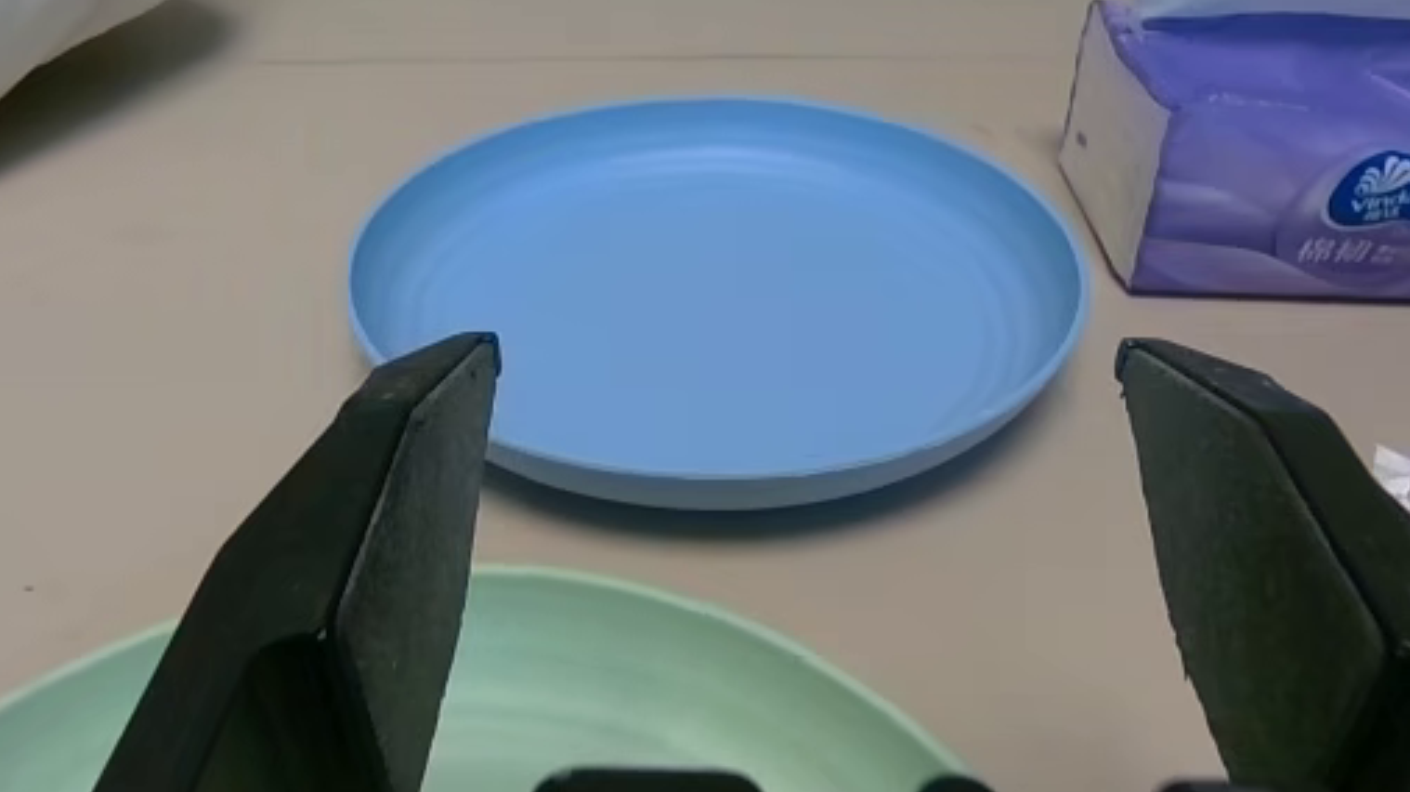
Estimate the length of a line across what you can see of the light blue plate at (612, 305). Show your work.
Actual size ≈ 17.9 cm
Endpoints: (352, 305), (1085, 305)
Size in the image = 1085 − 352 = 733 px
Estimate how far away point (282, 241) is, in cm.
33.8
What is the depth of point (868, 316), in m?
0.287
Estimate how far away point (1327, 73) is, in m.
0.293
